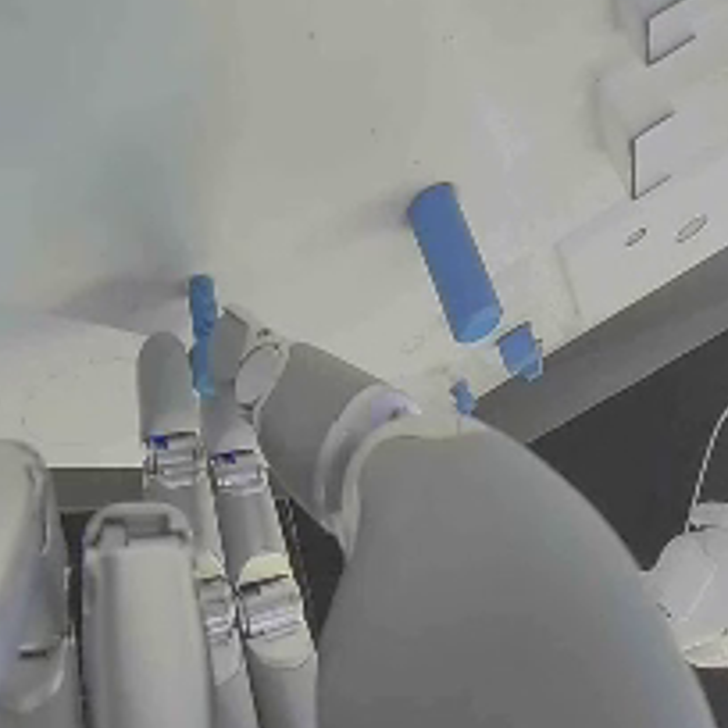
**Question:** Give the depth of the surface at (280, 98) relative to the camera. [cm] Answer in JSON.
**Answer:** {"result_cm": 10.8}

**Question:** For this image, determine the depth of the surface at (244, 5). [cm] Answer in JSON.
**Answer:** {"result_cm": 8.7}

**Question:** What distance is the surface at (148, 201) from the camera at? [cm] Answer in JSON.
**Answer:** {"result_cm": 11.3}

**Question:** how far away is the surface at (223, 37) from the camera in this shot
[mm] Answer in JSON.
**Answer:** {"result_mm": 90}

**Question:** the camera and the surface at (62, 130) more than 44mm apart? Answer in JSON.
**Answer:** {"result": true}

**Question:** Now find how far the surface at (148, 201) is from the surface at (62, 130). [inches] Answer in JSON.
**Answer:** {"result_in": 1.1}

